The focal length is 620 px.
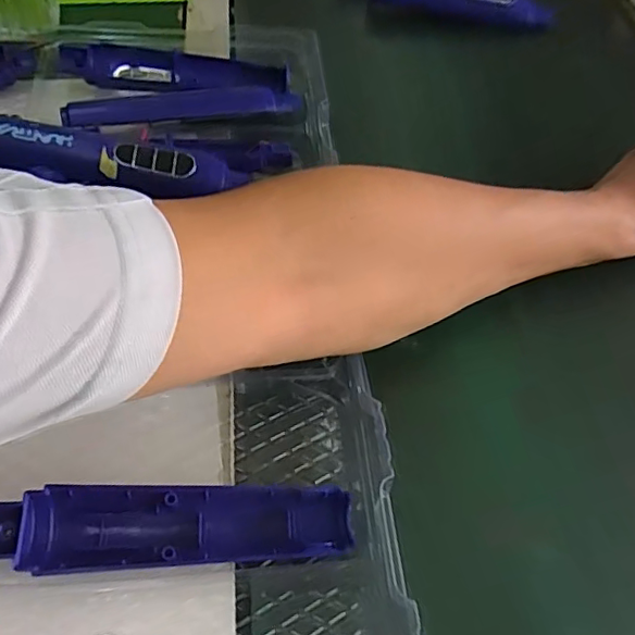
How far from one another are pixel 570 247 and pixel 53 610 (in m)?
0.336

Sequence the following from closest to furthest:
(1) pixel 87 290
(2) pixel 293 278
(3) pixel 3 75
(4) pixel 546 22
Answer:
(1) pixel 87 290 < (2) pixel 293 278 < (3) pixel 3 75 < (4) pixel 546 22

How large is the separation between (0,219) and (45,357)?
46 millimetres

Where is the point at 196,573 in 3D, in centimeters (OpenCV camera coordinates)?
(-5.6, 11.8, 27.8)

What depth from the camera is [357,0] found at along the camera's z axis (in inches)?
25.41

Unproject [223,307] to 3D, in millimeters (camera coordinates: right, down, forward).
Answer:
(-38, -4, 247)

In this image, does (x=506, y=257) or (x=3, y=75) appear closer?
(x=506, y=257)

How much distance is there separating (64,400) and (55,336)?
0.028 metres

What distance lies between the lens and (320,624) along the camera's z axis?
0.272 m

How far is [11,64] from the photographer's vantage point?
1.558 ft

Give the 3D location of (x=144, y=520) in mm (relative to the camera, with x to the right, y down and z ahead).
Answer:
(-81, 95, 281)

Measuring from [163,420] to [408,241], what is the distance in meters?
0.188

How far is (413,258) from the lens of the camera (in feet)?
1.007

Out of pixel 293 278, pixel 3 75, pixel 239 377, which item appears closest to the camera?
pixel 293 278

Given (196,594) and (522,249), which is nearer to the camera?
(196,594)

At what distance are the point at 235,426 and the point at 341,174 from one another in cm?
14.1

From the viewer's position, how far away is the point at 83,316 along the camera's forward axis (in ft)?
0.663

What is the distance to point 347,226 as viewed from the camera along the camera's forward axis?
27.9 centimetres

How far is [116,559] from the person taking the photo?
26.7cm

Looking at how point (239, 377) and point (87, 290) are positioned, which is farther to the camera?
point (239, 377)

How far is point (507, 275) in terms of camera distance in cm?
36.5

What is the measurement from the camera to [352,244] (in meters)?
0.282

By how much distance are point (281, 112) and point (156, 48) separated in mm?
125
